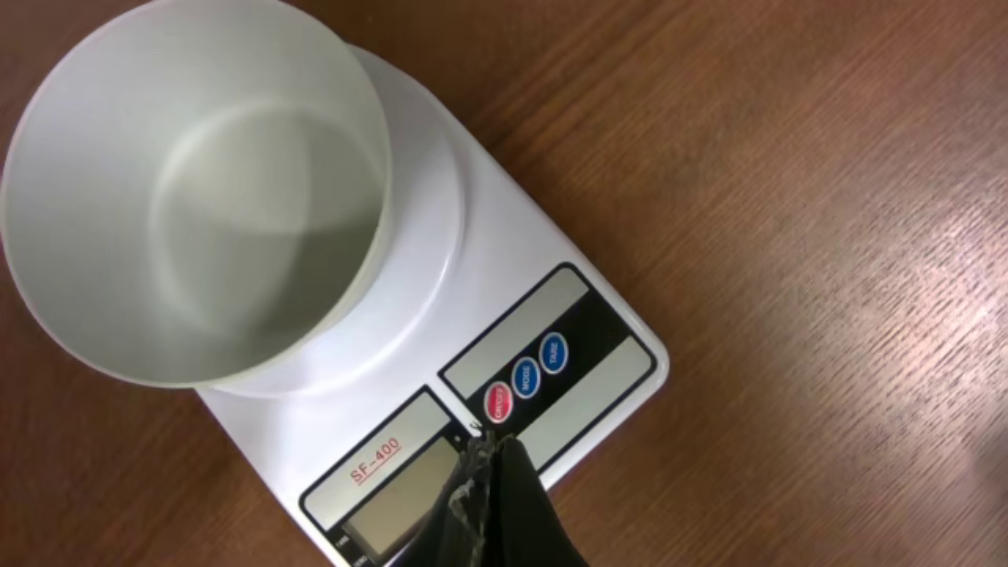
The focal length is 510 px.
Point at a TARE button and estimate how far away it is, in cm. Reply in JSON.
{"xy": [526, 380], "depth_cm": 19.9}
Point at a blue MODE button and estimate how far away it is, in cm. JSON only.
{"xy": [555, 353], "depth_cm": 19.9}
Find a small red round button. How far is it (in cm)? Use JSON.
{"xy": [498, 402], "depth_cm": 19.9}
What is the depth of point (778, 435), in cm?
20.7
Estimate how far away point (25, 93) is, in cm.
25.6
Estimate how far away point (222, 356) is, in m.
0.17
